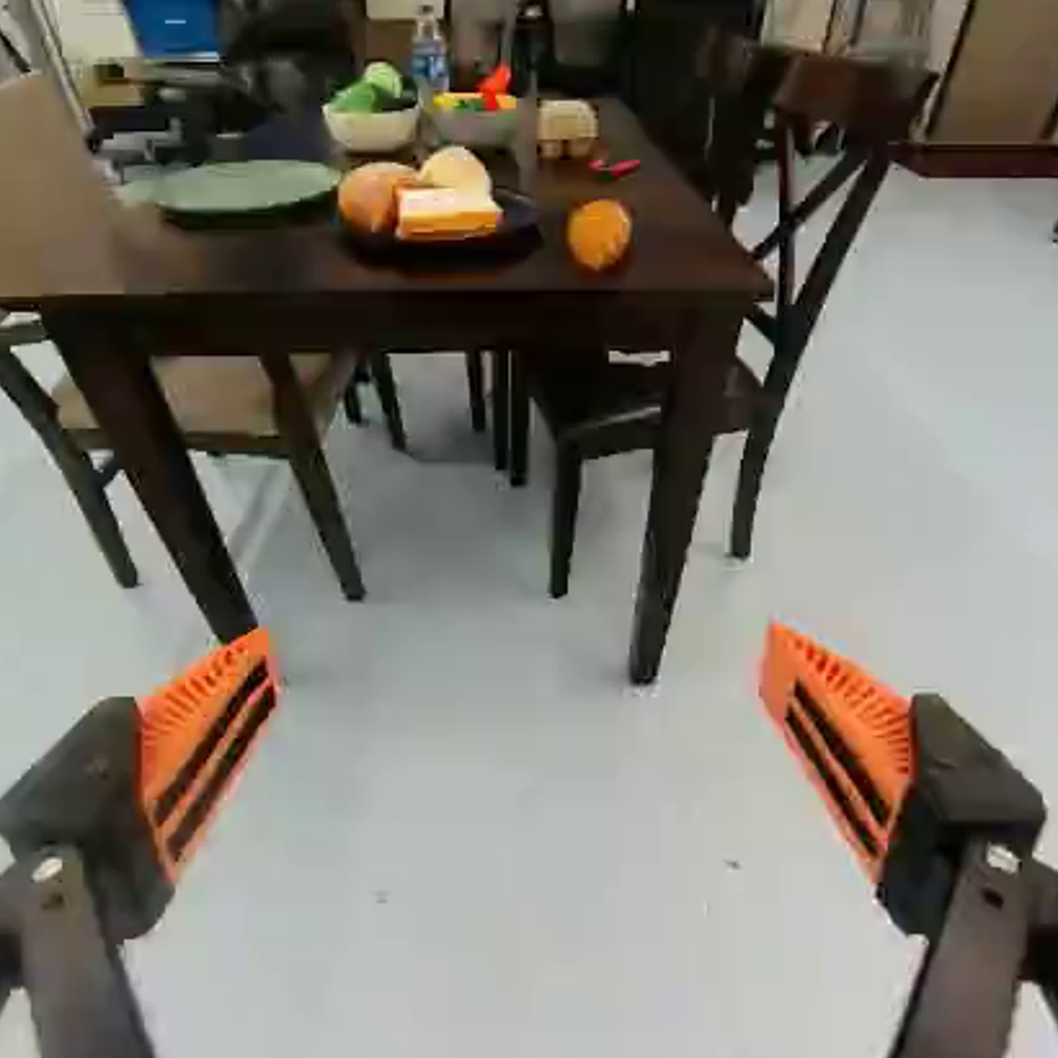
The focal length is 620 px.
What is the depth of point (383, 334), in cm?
65.3
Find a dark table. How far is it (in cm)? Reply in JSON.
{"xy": [261, 269], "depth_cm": 65.4}
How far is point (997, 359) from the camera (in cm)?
204.6
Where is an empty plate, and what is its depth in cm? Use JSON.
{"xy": [246, 184], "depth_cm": 86.1}
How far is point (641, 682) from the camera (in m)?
1.09
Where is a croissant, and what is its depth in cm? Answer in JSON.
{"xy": [599, 233], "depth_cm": 65.0}
